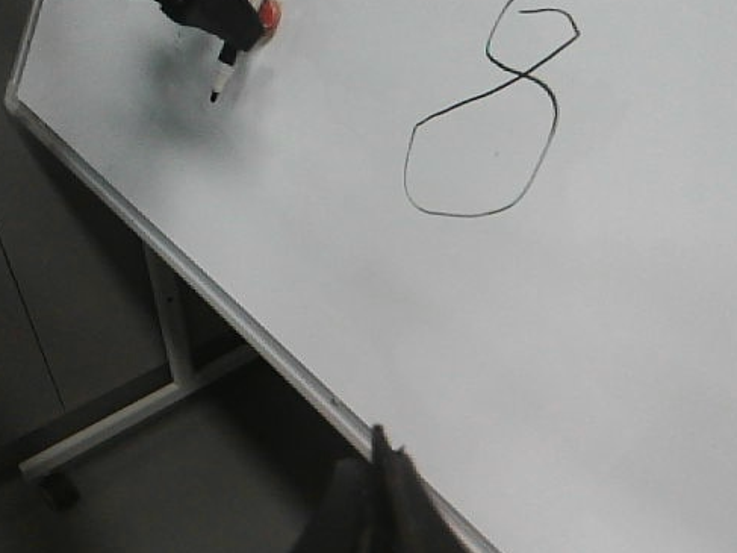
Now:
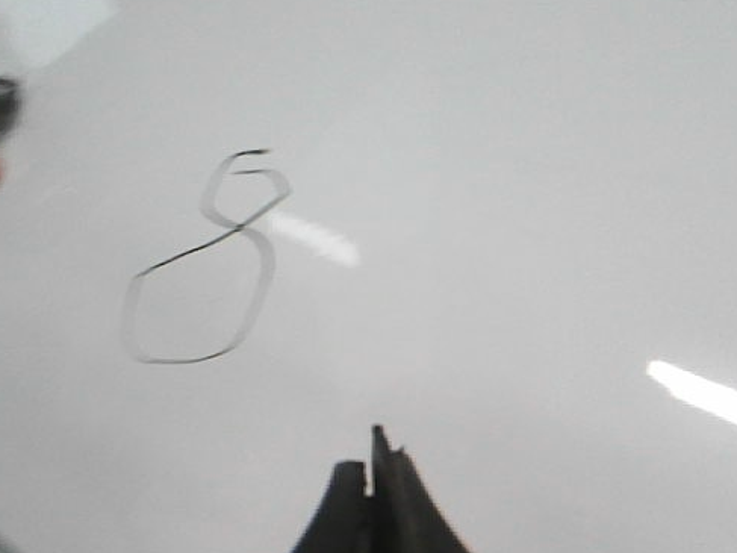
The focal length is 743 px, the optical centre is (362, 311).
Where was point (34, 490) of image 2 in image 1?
[316, 324]
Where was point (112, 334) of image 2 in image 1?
[388, 184]
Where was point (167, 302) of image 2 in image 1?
[443, 153]
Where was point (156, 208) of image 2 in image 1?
[435, 52]
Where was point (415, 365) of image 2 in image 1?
[721, 237]
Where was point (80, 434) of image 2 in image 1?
[358, 278]
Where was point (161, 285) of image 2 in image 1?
[437, 136]
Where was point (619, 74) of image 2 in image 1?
out of view
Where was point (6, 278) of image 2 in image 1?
[289, 123]
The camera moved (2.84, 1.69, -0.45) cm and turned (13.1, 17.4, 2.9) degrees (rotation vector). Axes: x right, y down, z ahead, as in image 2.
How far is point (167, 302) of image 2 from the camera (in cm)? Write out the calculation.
Match in image 1: (443, 153)
Lens distortion: small
With the camera's turn undone = (443, 153) rotated by (-13.1, -17.4, -2.9) degrees = (211, 327)
Shift in x = 211 - 167 = 44 px
Pixels from centre = 211 - 362 = -151 px
Depth = (focal length * move right - pixels from centre * move ahead) / shift = (743 * 2.84 - (-151) * (-0.45)) / 44 = (2110.12 - 67.95) / 44 = 2042.17 / 44 = 46.4 cm
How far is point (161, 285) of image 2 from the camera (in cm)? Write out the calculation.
Match in image 1: (437, 136)
Lens distortion: small
With the camera's turn undone = (437, 136) rotated by (-13.1, -17.4, -2.9) degrees = (204, 311)
Shift in x = 204 - 161 = 43 px
Pixels from centre = 204 - 362 = -158 px
Depth = (focal length * move right - pixels from centre * move ahead) / shift = (743 * 2.84 - (-158) * (-0.45)) / 43 = (2110.12 - 71.1) / 43 = 2039.02 / 43 = 47.4 cm
